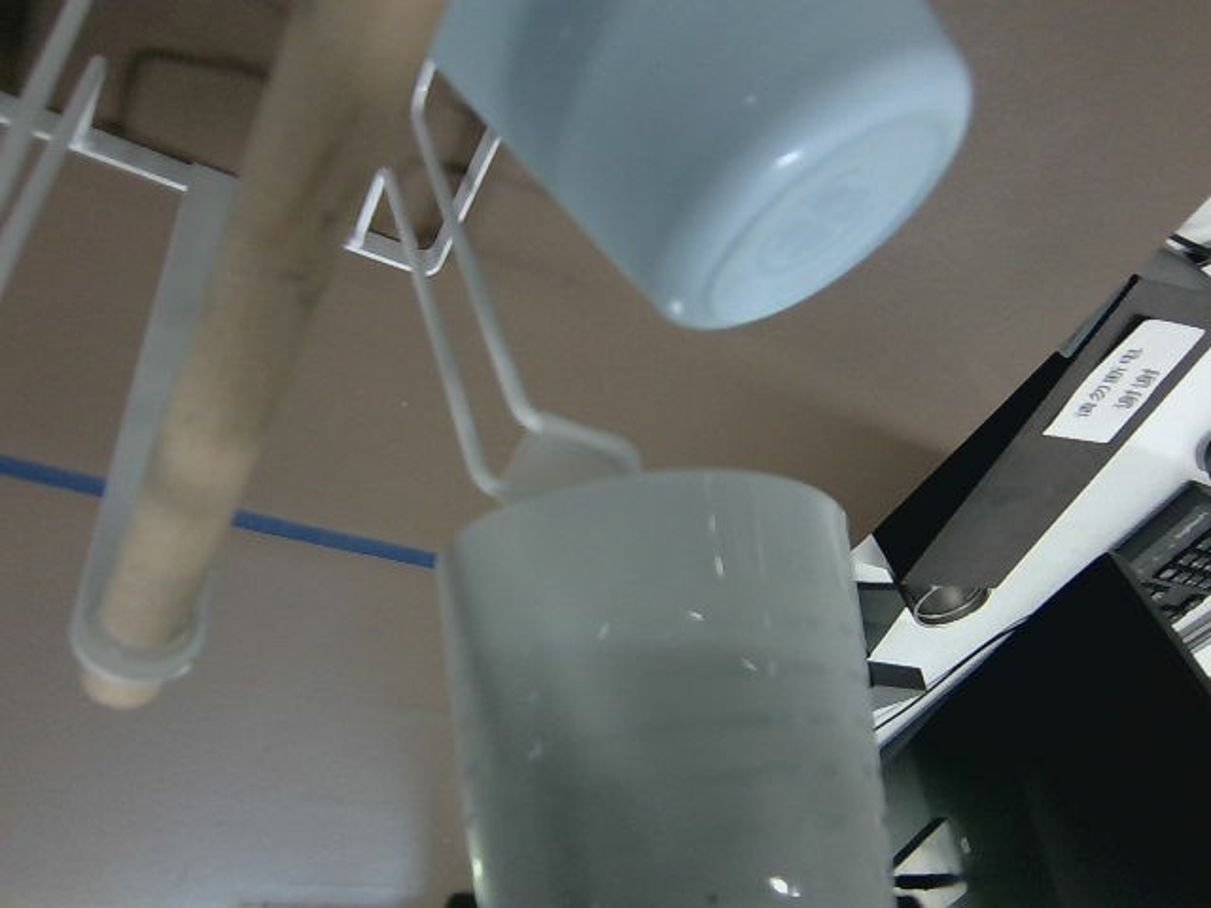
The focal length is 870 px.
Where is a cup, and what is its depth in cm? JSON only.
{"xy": [657, 653], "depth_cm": 10.5}
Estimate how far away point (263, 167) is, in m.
0.09
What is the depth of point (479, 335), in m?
0.32
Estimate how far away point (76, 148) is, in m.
0.24
